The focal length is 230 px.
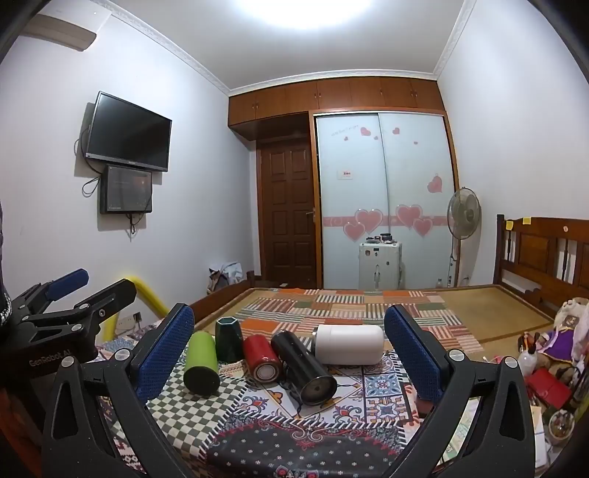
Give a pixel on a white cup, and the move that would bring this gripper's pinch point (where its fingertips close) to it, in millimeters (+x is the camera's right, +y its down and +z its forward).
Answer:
(347, 344), offset (108, 148, 251)

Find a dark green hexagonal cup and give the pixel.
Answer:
(228, 338)

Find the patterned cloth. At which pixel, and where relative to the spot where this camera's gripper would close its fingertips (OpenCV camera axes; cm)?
[379,385], offset (16.0, 21.2, 19.1)

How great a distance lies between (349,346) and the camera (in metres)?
0.378

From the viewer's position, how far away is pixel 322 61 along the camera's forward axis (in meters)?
1.778

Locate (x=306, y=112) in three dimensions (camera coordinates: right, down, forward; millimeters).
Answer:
(205, -1421, 2158)

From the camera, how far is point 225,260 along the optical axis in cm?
245.1

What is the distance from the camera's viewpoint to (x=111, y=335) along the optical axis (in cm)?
96.3

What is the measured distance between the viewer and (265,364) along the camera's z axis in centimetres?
35.4

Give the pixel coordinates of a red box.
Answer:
[546, 385]

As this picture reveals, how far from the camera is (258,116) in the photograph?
2295 mm

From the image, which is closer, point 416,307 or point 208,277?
point 416,307

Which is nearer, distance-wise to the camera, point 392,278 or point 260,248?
point 392,278

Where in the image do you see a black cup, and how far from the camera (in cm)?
(304, 367), 32.2 cm

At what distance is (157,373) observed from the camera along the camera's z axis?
69mm

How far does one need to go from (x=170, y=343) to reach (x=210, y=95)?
8.700 feet

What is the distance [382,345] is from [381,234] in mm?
1754

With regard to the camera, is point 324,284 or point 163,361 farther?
point 324,284

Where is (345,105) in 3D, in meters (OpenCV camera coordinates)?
(0.603, -1.461, 2.022)

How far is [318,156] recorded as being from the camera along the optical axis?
7.263 ft

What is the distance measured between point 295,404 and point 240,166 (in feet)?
9.412

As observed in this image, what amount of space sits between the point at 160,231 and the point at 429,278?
97.77 inches

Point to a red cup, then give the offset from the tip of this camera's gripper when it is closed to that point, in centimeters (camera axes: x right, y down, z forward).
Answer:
(263, 358), offset (-4.4, 16.2, 22.9)
